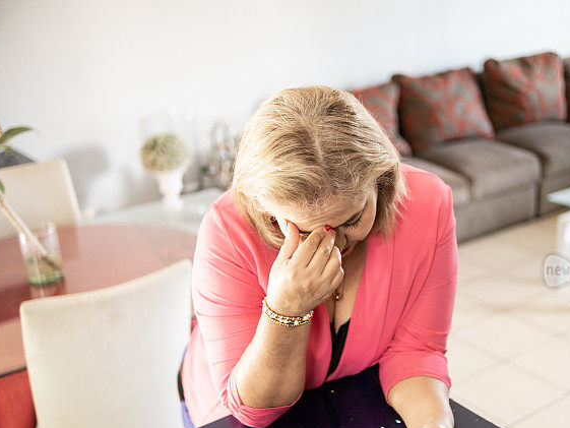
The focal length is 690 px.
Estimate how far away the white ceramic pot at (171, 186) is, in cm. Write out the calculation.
Edge pixels: (170, 170), (170, 209)
True span ≈ 18.4 cm
Apparent span = 209 - 170 = 39 px
Distance = focal length * true span / apparent span = 690 * 18.4 / 39 = 325.5 cm
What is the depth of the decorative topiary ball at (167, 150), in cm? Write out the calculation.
Edge pixels: (140, 153), (189, 153)
True span ≈ 22.3 cm
Apparent span = 189 - 140 = 49 px
Distance = focal length * true span / apparent span = 690 * 22.3 / 49 = 314.0 cm
